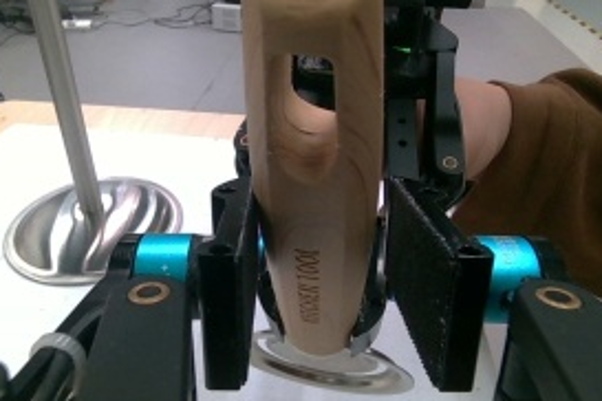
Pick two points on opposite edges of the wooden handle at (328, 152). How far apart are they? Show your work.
Real size: about 2.4 cm
Edges: (249, 156), (379, 151)
Apparent size = sqrt((379 - 249)^2 + (156 - 151)^2) = 130 px
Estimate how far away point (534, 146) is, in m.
0.254
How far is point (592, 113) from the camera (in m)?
0.257
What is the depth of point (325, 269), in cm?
9.5
